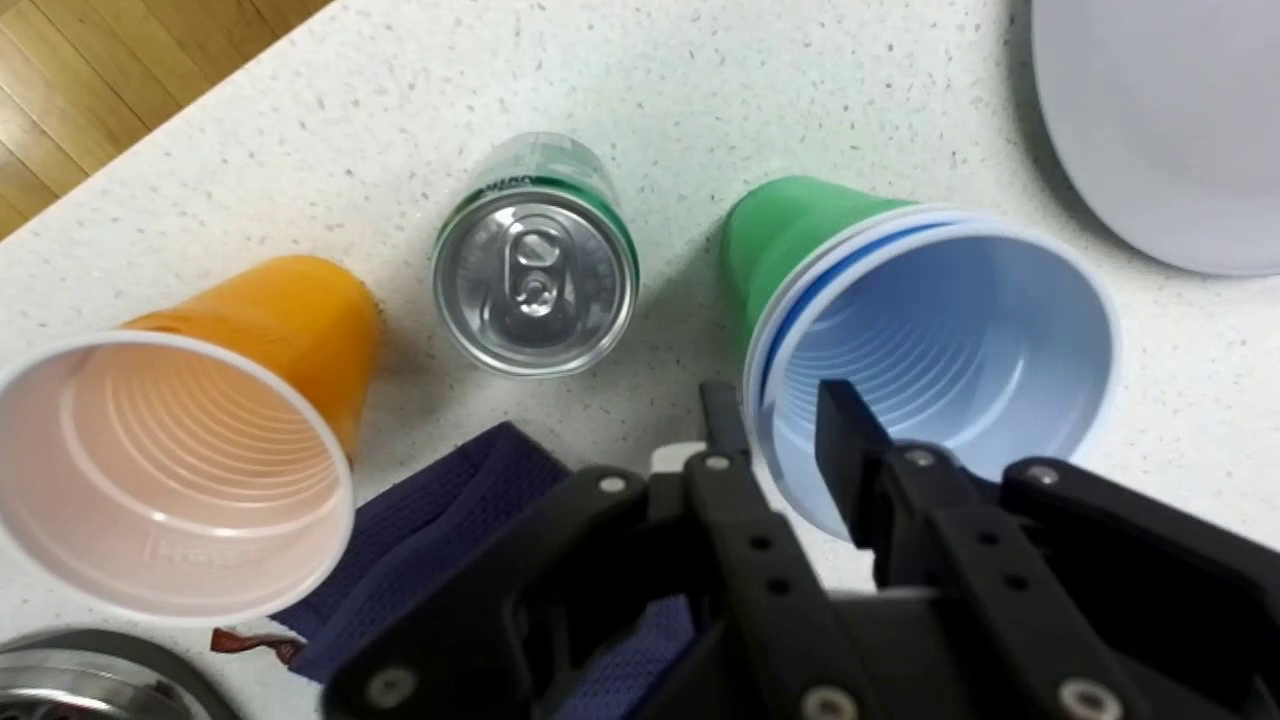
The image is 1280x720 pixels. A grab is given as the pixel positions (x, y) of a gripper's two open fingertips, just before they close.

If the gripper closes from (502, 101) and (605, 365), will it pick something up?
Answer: Yes

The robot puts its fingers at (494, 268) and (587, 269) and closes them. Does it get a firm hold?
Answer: No

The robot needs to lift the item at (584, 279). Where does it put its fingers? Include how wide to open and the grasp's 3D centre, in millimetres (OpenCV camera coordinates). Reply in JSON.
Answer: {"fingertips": [[406, 241], [669, 263]], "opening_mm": 77, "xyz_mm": [-31, -32, 218]}

